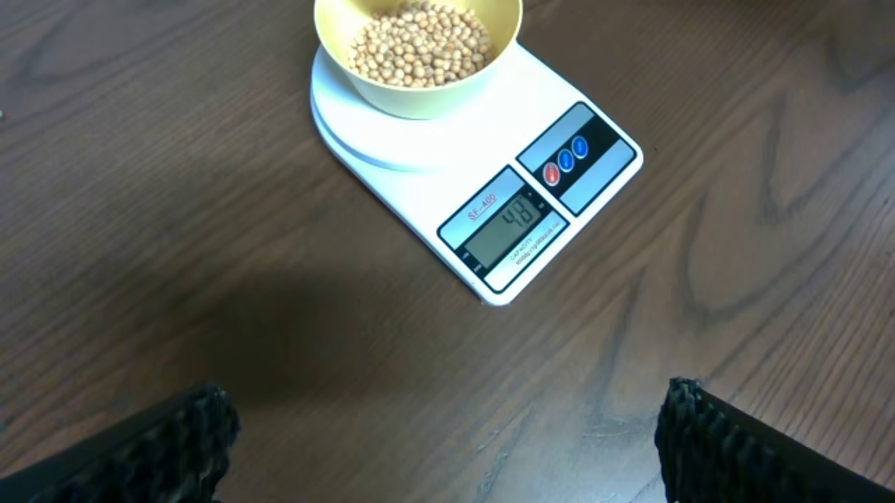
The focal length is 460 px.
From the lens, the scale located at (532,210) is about 11.3 inches away.
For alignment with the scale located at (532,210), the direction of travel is right.
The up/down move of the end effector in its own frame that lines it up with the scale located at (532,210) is 1.2 inches down.
